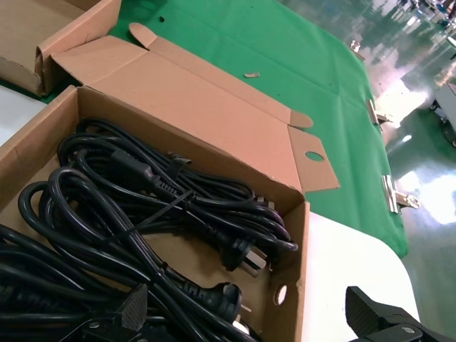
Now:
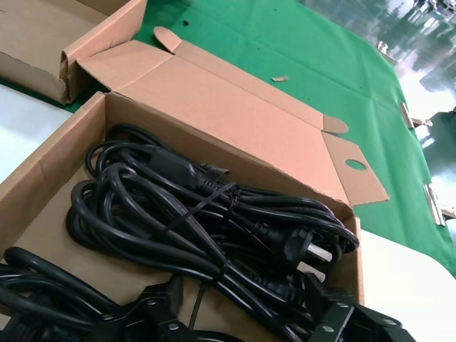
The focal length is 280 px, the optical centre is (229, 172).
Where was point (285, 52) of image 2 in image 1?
[258, 49]
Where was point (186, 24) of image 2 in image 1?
[162, 20]
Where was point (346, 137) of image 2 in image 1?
[310, 131]
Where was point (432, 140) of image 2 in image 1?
[410, 135]
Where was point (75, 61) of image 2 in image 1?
[49, 56]
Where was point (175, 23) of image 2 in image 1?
[151, 19]
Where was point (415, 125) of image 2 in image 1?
[380, 120]
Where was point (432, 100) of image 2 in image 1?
[411, 97]
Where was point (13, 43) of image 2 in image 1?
out of view
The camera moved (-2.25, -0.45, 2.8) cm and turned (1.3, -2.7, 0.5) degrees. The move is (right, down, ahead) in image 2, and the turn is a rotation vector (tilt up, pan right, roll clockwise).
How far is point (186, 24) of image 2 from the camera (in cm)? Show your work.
In image 1: (162, 20)
Lens distortion: small
With the camera's turn undone = (162, 20) rotated by (-1.3, 2.7, -0.5) degrees = (175, 30)
Shift in x = 175 - 186 = -11 px
Pixels from centre = 175 - 229 = -54 px
Depth = (focal length · move right - pixels from centre · move ahead) / shift = (280 · (-2.25) - (-54) · 2.8) / (-11) = (-630 - (-151.2)) / (-11) = -478.8 / (-11) = 43.5 cm
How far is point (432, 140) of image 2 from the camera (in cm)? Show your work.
In image 1: (410, 135)
Lens distortion: small
With the camera's turn undone = (410, 135) rotated by (-1.3, 2.7, -0.5) degrees = (428, 139)
Shift in x = 428 - 432 = -4 px, too small to triangulate
Estimated depth ≈ 243.0 cm
